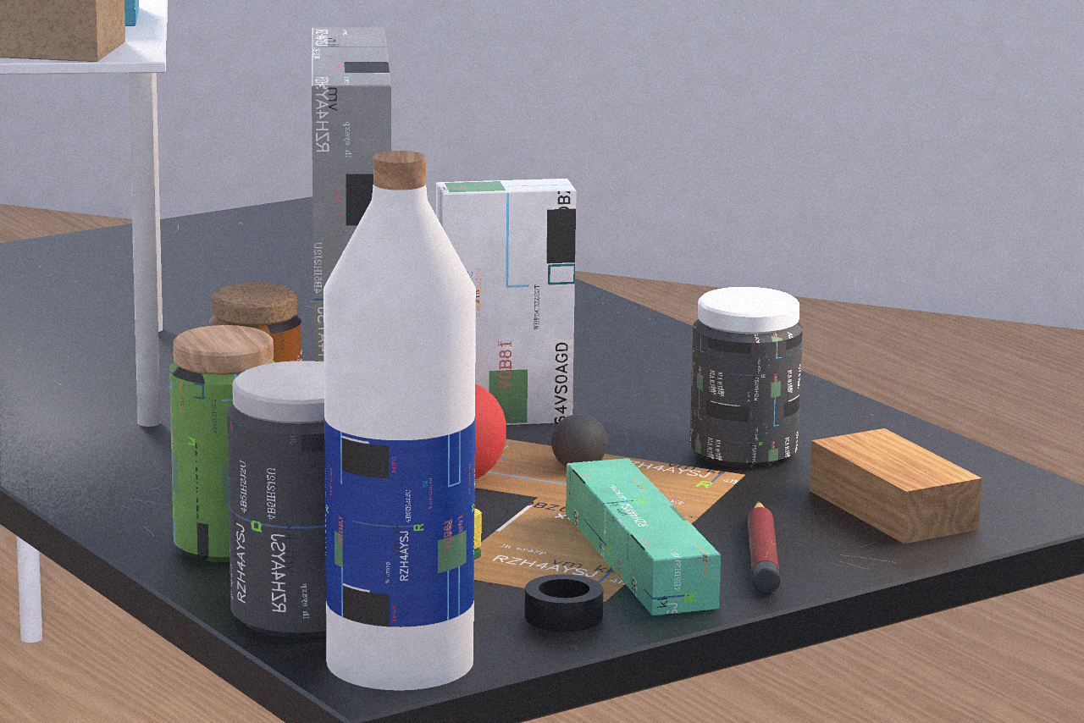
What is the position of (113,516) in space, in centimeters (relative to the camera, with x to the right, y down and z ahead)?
(-28.9, 10.5, 209.1)

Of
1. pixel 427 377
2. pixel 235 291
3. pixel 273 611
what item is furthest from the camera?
pixel 235 291

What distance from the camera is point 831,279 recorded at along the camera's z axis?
18.281 feet

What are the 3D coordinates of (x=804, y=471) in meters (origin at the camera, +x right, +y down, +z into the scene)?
(0.186, 0.078, 2.196)

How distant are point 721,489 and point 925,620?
79.56 inches

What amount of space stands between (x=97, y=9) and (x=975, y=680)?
6.812ft

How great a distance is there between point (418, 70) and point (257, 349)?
381.5 cm

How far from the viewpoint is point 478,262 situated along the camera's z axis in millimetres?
2244

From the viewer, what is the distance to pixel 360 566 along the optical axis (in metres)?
1.800

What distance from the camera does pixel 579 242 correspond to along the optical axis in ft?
18.806

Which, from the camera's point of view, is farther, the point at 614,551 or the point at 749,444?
the point at 749,444

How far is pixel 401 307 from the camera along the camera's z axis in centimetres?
174.8

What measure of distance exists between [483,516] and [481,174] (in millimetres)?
3695

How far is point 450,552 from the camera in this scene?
180.5 centimetres

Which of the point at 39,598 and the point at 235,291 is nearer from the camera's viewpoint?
the point at 235,291

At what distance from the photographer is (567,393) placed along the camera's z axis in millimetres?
2286

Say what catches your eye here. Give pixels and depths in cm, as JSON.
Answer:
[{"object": "marker", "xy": [763, 549], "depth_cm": 199.8}, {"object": "ball", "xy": [578, 439], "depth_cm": 217.0}]

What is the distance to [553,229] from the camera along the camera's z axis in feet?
7.370
